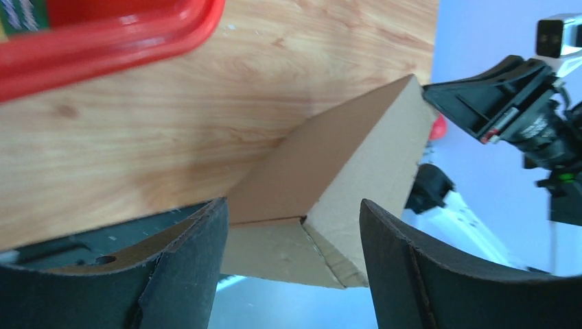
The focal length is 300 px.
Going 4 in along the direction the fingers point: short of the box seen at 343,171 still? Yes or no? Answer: No.
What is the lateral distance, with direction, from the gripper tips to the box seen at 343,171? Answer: Right: 1.4 in.
